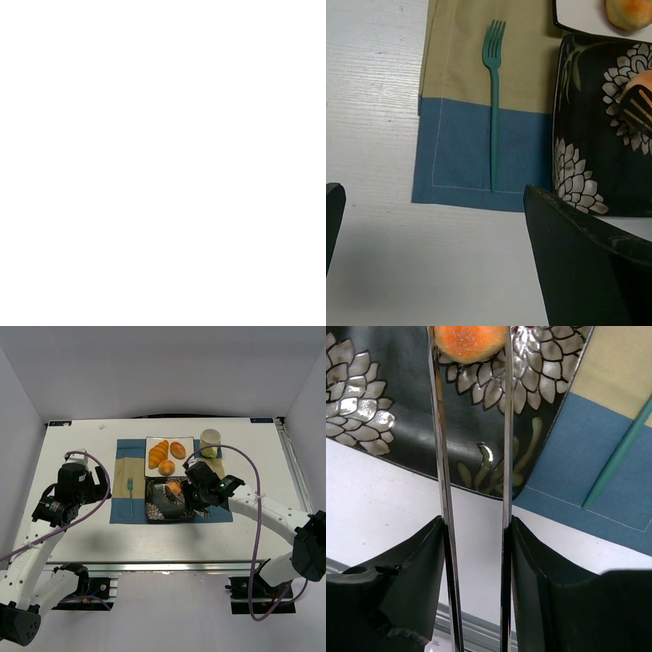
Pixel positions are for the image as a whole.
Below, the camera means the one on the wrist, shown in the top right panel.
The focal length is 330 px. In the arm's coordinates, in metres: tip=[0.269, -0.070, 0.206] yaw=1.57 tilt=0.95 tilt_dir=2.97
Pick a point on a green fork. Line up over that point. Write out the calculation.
Green fork: pixel (493, 101)
Spot straight below the gripper: (398, 180)
Gap right in the image ≈ 0.099 m
Gap up in the image ≈ 0.083 m
Image right, in the arm's axes = (cos(yaw), sin(yaw)) = (cos(1.57), sin(1.57)) = (0.001, 1.000)
Image up, in the arm's axes = (-sin(yaw), cos(yaw)) = (-1.000, 0.001)
Move = gap right × image right + gap up × image up = 0.099 × (0.001, 1.000) + 0.083 × (-1.000, 0.001) = (-0.083, 0.099) m
Goal = tip + move = (0.269, -0.070) + (-0.083, 0.099) = (0.186, 0.029) m
Length of the move = √((-0.083)² + 0.099²) = 0.129 m
Lined up to begin with (within 0.02 m)? 0.129 ≥ 0.02, so no
